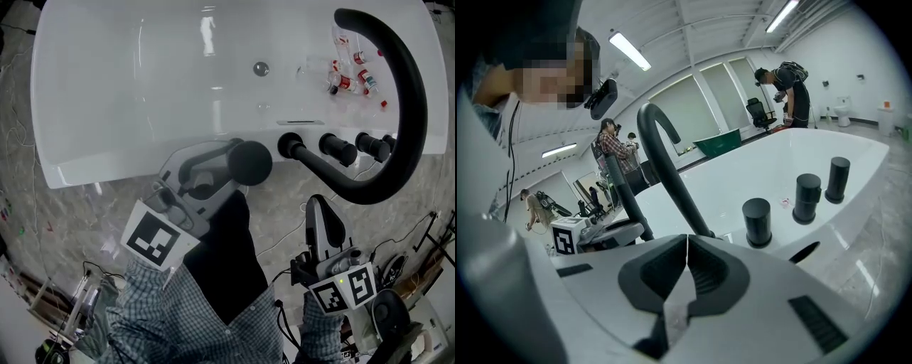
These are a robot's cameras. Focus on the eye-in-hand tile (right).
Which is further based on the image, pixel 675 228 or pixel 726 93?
pixel 726 93

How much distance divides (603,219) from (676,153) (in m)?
3.367

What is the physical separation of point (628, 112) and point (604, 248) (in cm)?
407.5

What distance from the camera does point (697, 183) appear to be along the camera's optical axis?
84.5cm

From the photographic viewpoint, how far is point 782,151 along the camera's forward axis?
0.659m

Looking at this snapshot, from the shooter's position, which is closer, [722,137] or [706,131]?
[722,137]

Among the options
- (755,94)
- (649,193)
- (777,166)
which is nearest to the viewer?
(777,166)

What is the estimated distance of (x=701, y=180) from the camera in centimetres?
83.9

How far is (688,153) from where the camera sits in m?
3.396

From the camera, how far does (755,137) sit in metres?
2.860

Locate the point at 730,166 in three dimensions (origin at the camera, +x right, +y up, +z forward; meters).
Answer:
(0.337, 0.115, 0.780)

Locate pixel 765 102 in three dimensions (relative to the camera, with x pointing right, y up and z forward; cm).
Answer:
(251.3, 247.6, 245.1)

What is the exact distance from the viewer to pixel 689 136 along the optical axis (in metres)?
3.263

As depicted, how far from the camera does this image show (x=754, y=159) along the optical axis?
0.728 metres

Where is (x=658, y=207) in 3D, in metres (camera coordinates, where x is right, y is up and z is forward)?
(-0.242, -0.229, 0.904)

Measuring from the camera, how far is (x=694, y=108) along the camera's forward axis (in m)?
2.906

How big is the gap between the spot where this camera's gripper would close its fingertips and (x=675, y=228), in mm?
771

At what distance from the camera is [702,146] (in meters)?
2.699

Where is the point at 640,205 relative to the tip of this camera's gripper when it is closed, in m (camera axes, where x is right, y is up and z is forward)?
(-0.414, -0.177, 0.826)

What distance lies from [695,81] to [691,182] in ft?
11.431

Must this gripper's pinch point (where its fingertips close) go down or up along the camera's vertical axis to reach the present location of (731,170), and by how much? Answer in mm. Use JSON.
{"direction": "up", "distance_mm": 130}

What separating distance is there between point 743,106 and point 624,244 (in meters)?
3.950

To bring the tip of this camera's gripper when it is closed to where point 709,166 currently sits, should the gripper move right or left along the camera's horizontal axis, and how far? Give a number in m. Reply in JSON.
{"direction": "right", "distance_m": 0.186}

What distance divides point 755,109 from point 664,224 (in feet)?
11.667

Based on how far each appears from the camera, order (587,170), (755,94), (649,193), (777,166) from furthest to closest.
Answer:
(587,170), (755,94), (649,193), (777,166)

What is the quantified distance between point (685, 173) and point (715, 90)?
3274mm

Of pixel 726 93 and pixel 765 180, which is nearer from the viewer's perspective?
pixel 765 180
